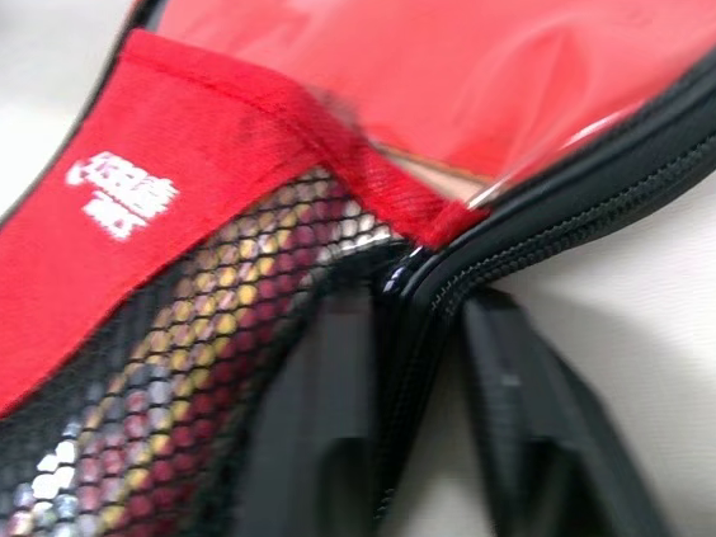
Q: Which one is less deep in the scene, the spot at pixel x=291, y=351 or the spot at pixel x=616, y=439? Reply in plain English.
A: The closer one is the spot at pixel x=616, y=439.
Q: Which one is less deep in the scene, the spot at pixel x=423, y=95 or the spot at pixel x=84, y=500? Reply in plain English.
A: The closer one is the spot at pixel x=84, y=500.
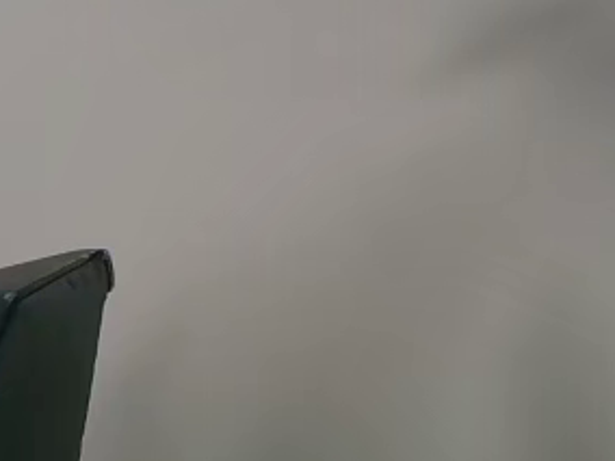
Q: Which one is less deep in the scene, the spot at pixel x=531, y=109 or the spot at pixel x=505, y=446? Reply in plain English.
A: The closer one is the spot at pixel x=505, y=446.
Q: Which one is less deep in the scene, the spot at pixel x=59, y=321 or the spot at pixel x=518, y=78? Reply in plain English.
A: The closer one is the spot at pixel x=59, y=321.
